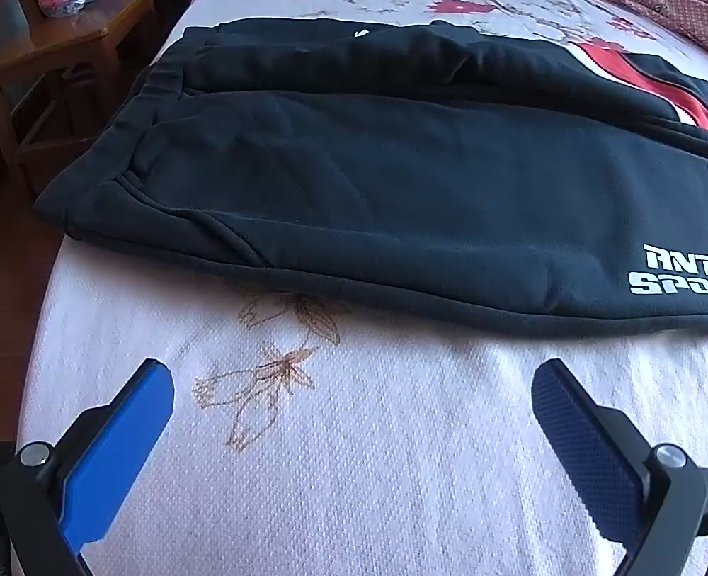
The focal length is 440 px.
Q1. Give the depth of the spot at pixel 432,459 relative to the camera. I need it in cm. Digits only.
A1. 15.9

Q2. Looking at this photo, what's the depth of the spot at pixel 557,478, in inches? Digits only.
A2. 6.0

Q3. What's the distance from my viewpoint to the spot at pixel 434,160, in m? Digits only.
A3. 0.257

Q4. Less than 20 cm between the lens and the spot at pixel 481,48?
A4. No

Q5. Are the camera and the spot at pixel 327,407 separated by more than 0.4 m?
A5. No

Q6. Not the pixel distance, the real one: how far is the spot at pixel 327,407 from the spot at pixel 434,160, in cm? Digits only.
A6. 16.2

